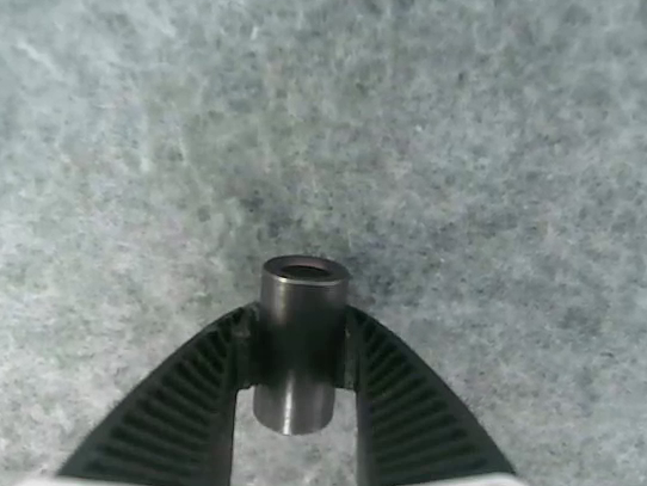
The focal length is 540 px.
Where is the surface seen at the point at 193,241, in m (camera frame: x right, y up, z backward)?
(-0.030, 0.000, -0.127)

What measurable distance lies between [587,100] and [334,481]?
0.110m

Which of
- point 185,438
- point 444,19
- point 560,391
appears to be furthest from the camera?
point 560,391

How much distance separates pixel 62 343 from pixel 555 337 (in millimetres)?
121

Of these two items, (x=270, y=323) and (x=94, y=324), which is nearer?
(x=270, y=323)

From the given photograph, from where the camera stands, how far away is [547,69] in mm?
111

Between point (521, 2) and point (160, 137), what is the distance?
81 millimetres

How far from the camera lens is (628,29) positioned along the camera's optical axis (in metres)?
0.108

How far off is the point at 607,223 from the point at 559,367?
0.036 meters

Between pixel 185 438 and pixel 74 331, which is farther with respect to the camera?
pixel 74 331

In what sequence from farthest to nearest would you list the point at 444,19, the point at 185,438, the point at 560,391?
1. the point at 560,391
2. the point at 444,19
3. the point at 185,438

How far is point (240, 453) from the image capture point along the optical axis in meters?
0.141

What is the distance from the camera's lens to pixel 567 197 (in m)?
0.119

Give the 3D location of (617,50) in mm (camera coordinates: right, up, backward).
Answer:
(61, 40, -109)

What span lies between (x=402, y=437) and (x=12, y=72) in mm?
111

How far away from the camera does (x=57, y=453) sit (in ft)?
0.480

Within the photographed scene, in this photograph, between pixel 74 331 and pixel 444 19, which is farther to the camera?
pixel 74 331

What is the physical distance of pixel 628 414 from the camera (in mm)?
132

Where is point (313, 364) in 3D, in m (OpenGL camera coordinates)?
(-0.002, -0.025, -0.111)

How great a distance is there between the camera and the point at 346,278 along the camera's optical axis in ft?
0.366

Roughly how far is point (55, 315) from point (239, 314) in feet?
0.162

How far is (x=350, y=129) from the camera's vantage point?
0.384 ft

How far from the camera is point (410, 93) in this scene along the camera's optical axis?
4.50 inches
